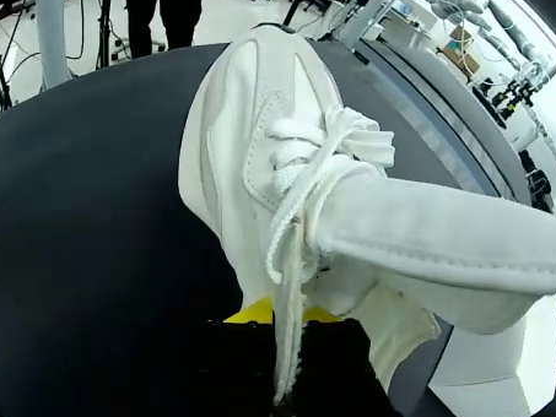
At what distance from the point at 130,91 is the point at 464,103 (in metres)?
1.598

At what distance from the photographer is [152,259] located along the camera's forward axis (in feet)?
0.726

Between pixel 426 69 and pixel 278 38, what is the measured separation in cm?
143.7

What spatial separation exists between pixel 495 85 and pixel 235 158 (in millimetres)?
4077

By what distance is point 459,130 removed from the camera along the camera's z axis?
2.678 ft

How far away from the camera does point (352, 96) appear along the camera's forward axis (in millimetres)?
528

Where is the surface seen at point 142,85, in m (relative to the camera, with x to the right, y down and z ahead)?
(-0.202, -0.180, 0.316)

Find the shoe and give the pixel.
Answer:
[264,141]

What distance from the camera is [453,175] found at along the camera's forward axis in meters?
0.558

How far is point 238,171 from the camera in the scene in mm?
113

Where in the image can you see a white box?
(495, 388)

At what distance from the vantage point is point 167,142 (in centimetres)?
28.8

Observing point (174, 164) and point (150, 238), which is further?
point (174, 164)

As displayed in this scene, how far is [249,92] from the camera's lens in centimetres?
11.1

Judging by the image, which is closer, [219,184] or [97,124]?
[219,184]

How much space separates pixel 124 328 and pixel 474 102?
2.180 metres

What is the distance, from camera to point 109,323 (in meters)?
0.177

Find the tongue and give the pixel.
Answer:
[447, 252]

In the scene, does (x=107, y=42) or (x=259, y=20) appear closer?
(x=107, y=42)

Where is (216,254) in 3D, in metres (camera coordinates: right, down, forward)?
(-0.061, 0.046, 0.249)
